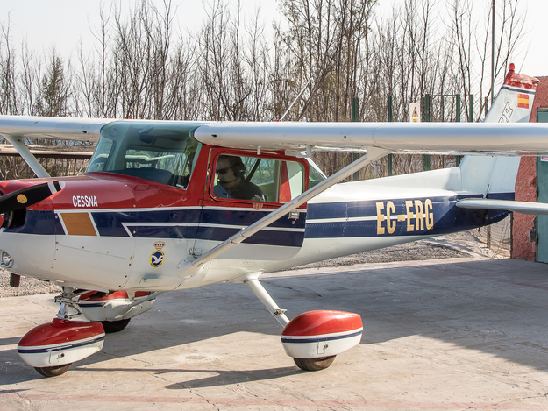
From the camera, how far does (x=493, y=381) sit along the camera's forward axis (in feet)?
18.2

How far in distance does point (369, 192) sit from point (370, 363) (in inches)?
93.5

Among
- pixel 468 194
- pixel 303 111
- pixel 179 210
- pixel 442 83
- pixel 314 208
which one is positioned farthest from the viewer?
pixel 442 83

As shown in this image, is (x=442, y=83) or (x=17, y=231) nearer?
(x=17, y=231)

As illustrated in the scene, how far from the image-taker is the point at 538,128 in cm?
489

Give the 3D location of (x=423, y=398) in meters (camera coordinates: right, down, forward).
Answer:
(1.15, 1.49, 5.13)

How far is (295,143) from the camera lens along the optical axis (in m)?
5.70

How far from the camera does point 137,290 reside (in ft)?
19.4

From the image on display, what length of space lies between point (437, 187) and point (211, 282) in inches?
149

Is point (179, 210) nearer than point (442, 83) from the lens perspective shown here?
Yes

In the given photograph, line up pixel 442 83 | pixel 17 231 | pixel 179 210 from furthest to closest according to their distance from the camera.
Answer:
pixel 442 83, pixel 179 210, pixel 17 231

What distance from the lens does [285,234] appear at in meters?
6.61

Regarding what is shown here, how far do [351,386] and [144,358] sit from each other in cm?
202

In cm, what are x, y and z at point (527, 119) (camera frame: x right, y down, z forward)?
(376, -128, 1009)

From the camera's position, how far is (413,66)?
22984 millimetres

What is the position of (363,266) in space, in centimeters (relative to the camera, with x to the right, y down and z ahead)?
(158, 109, 1175)

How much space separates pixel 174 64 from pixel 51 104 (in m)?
4.66

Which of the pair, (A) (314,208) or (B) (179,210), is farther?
(A) (314,208)

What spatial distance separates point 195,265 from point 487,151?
8.79ft

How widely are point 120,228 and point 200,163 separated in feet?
3.24

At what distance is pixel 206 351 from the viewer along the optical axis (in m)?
6.46

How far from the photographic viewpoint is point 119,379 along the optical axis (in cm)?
556

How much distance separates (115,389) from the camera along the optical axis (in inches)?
208
